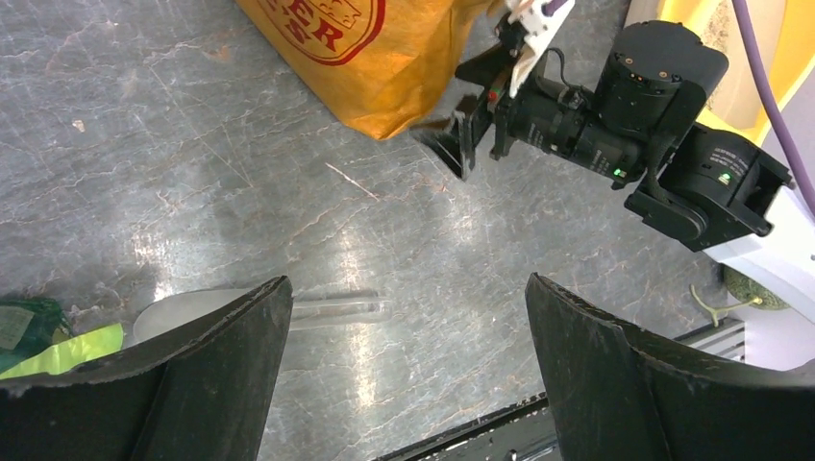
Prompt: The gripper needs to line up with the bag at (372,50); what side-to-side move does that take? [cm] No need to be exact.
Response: left: 3

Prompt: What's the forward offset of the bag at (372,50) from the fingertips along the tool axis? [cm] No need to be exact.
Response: 20

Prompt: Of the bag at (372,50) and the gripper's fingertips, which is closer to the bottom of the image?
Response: the gripper's fingertips

